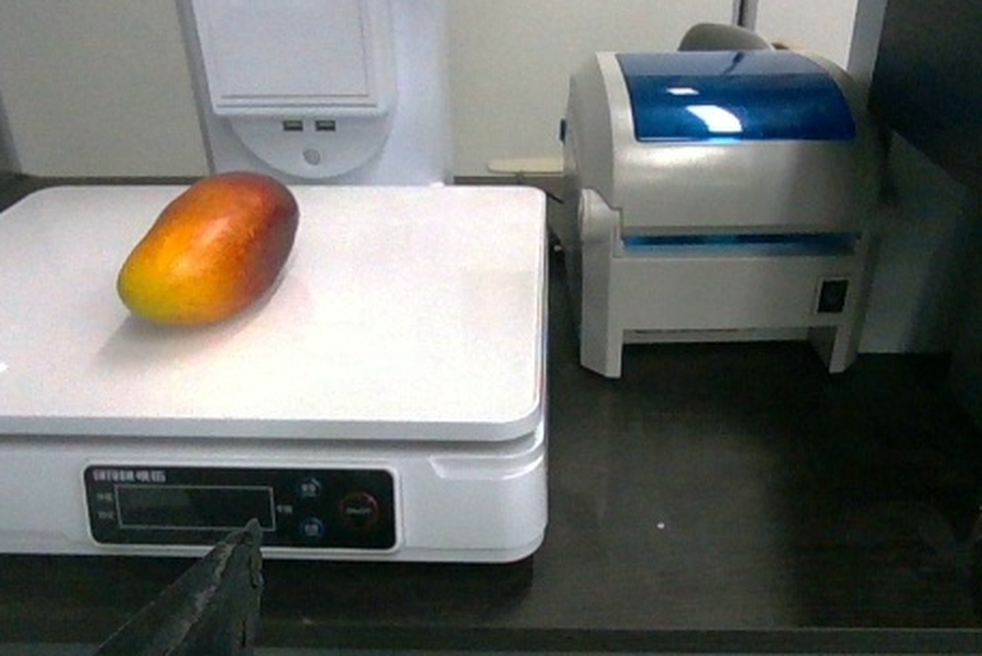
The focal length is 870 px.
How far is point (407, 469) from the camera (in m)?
0.357
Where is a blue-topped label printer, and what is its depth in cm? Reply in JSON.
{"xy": [720, 166], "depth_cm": 48.0}
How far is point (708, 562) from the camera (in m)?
0.404
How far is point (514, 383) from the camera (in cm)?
37.4
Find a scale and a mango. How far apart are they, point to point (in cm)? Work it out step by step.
Scale: pixel (119, 409), depth ~ 35.7 cm
Mango: pixel (215, 252), depth ~ 39.4 cm
Gap across the image ~ 7.4 cm
Depth gap = 39.4 - 35.7 = 3.7 cm
Distance = sqrt(gap across the image**2 + depth gap**2) = sqrt(7.4**2 + 3.7**2) = 8.3 cm
